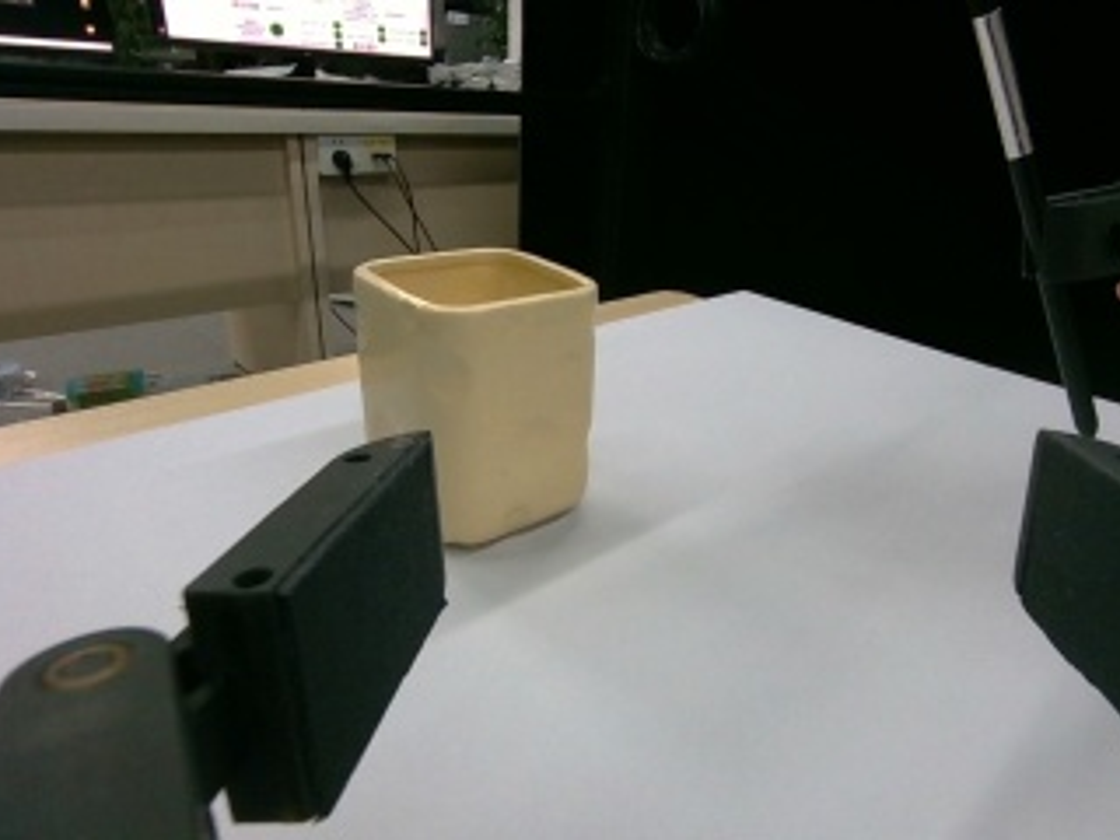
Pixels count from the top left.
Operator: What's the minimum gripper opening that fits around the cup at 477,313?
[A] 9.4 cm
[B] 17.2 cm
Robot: [A] 9.4 cm
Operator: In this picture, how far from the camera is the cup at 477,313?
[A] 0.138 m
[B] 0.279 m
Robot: [B] 0.279 m
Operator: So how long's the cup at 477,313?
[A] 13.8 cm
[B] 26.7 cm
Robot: [A] 13.8 cm
